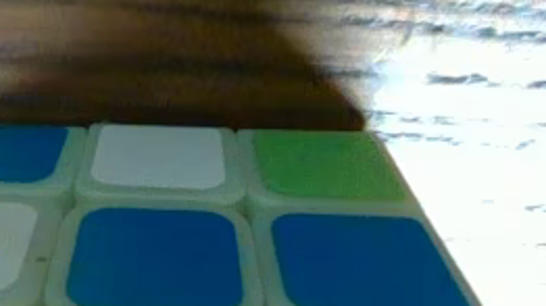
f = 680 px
### Distance, point 157,234 to the multicoloured puzzle cube @ 149,300?
0.010 m.

### What's the distance to point 128,159 from the camera position?
0.083 m.

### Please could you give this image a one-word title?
Cube

### Please tell me the depth of point 378,42 as seen from the camera.
0.088 m.

### How far away does the multicoloured puzzle cube @ 149,300 sit from the point where this was shot?
0.064 m.

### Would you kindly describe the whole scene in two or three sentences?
Part of a puzzle cube with a pale body and blue, white and green stickers fills the lower left of the view. Behind it is a brown, streaky surface that looks like wood grain, with a dark shadow falling across it. Bright light washes out the surface on the right.

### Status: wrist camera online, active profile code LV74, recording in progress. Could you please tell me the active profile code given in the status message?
The code is LV74.

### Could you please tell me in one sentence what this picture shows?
It is a close-up of part of a puzzle cube with blue, white and green stickers, resting on a streaky brown surface that looks like wood.

